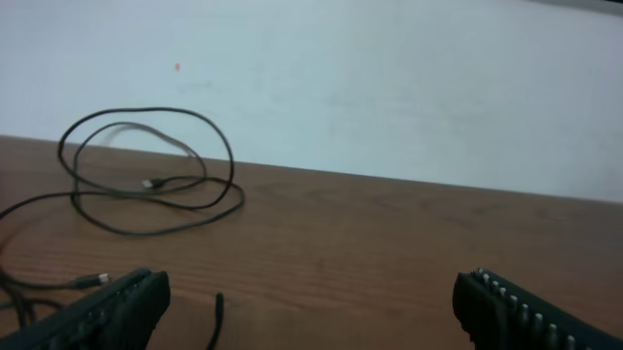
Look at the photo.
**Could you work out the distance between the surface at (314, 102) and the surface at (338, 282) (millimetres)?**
339mm

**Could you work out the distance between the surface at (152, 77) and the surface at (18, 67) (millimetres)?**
225mm

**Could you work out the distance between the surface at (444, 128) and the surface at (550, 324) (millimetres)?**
603mm

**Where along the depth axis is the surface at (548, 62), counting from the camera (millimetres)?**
575mm

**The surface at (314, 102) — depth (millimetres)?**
584mm

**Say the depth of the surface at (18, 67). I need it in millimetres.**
541mm

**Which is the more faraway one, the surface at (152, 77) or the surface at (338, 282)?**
the surface at (152, 77)

